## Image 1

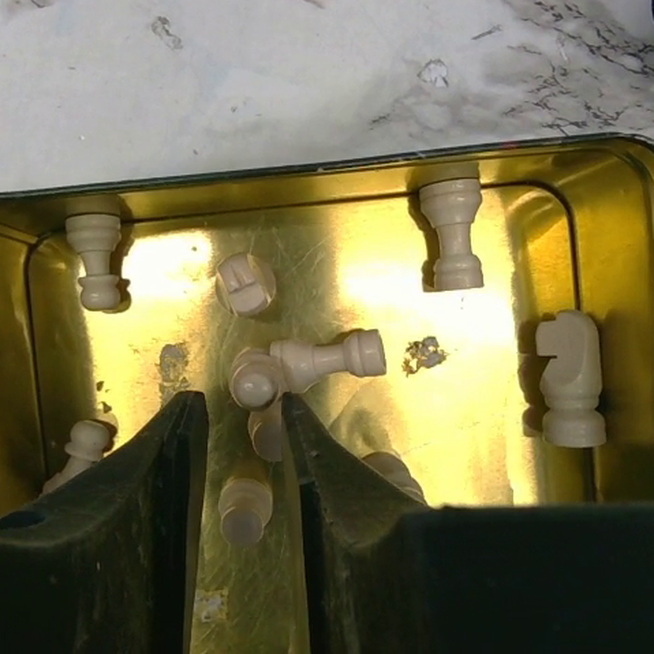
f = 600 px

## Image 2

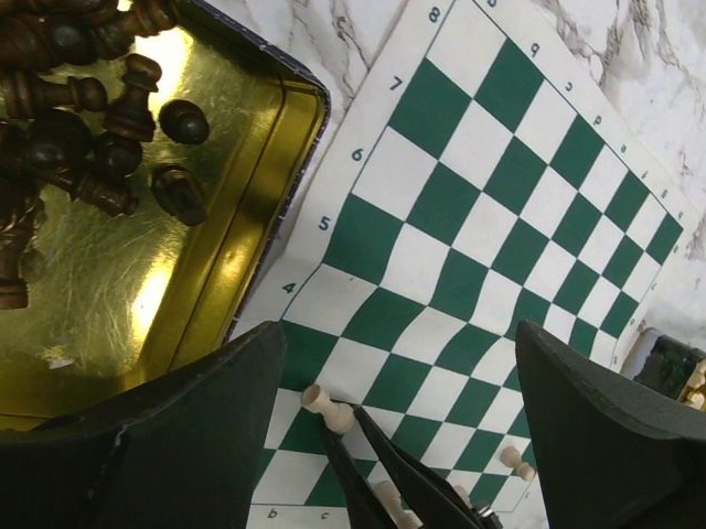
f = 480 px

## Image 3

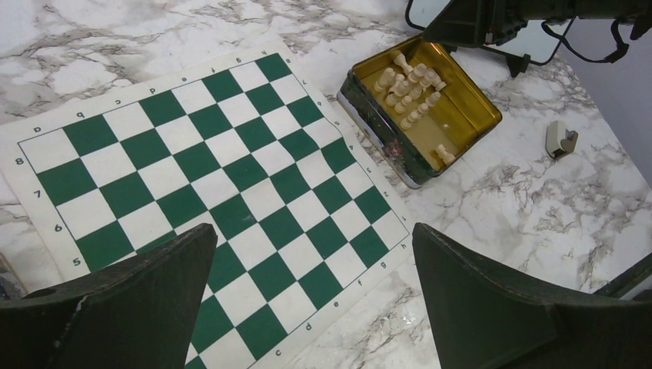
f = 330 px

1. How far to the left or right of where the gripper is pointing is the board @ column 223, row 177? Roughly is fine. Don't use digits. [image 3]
left by four inches
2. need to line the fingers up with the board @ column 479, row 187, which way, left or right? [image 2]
right
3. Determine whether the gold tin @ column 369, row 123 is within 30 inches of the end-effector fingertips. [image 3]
yes
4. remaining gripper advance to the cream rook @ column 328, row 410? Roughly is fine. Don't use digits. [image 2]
one inch
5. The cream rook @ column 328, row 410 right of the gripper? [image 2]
no
